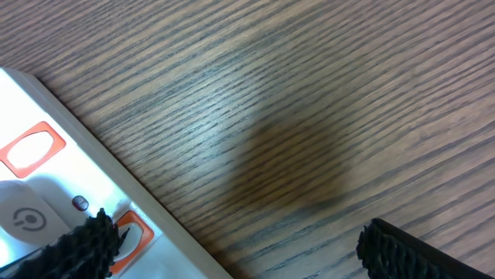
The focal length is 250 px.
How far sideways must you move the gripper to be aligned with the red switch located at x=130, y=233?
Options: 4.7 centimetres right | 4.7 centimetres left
4.7 centimetres left
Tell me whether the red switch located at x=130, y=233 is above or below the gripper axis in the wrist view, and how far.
0.6 centimetres down
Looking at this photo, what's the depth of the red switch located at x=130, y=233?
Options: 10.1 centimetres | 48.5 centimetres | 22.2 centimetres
10.1 centimetres
